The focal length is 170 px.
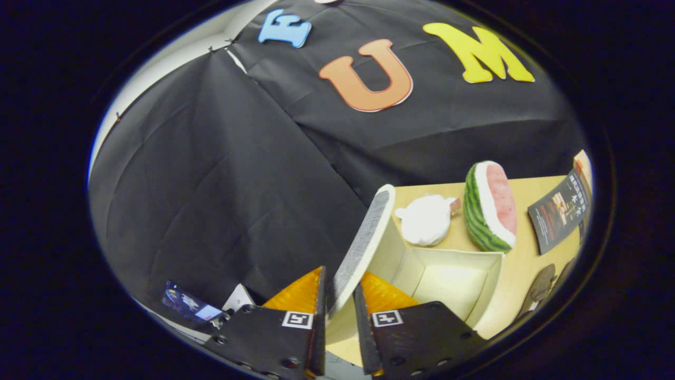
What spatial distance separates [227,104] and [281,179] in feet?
1.783

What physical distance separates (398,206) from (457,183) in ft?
0.811

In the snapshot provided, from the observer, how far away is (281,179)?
77.1 centimetres

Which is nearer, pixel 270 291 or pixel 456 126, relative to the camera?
pixel 456 126

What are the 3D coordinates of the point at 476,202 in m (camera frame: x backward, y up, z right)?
(-0.303, -0.024, 0.314)

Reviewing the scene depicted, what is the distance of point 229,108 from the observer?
1.920 ft

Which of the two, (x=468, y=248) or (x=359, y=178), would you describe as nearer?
(x=468, y=248)

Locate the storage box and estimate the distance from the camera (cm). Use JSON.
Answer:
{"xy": [454, 279], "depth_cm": 29.4}

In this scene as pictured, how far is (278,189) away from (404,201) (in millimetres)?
563

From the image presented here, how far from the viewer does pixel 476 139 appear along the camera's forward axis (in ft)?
1.394

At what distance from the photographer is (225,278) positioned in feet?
2.100

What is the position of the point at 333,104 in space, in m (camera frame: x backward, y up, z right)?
(-0.623, 0.426, -0.040)

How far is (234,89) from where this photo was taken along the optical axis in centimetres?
57.2

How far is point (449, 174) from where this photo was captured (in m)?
0.595

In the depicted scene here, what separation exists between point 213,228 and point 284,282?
52.3 cm

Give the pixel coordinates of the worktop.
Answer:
[527, 253]

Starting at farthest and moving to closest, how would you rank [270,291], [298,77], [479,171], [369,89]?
[270,291], [298,77], [369,89], [479,171]

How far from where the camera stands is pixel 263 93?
2.163 ft

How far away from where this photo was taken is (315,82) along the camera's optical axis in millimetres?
566
